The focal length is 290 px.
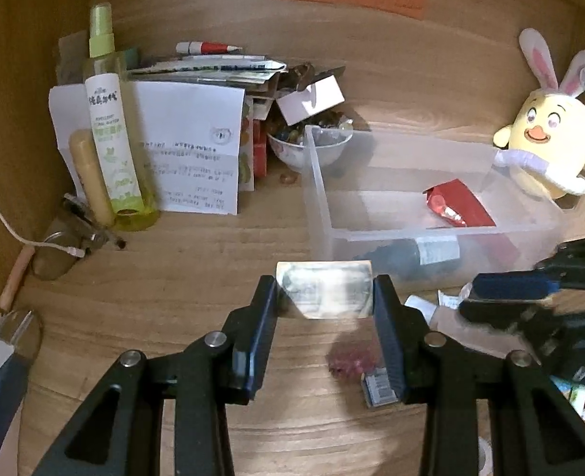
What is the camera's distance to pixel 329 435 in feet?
0.504

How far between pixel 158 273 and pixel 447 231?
0.236 meters

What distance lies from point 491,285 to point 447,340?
0.111 meters

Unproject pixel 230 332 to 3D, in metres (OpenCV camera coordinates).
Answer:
(-0.020, 0.030, 0.090)

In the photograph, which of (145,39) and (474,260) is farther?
(145,39)

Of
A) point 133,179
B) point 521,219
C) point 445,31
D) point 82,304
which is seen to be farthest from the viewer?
point 445,31

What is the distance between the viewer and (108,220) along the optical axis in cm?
26.6

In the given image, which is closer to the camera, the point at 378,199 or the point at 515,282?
the point at 515,282

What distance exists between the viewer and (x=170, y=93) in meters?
0.215

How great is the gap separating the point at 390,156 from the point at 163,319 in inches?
11.07

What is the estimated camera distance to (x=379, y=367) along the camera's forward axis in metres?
0.184

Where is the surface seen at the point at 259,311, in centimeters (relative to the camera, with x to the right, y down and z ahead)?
(-1.2, 2.6, 10.0)

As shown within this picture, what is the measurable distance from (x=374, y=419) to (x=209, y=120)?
262 mm

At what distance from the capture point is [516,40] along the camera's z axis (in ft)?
0.925

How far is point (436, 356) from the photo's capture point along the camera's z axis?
69 millimetres

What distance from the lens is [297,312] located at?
121mm

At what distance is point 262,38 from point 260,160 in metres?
0.166

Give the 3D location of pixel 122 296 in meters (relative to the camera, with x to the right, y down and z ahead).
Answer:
(-0.147, 0.053, 0.221)

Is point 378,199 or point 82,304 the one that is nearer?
point 82,304

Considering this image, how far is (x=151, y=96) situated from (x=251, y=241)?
0.164 m

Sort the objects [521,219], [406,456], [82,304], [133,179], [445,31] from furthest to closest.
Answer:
[445,31]
[521,219]
[133,179]
[82,304]
[406,456]

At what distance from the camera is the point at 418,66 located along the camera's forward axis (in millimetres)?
335

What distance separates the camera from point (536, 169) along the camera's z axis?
292 millimetres
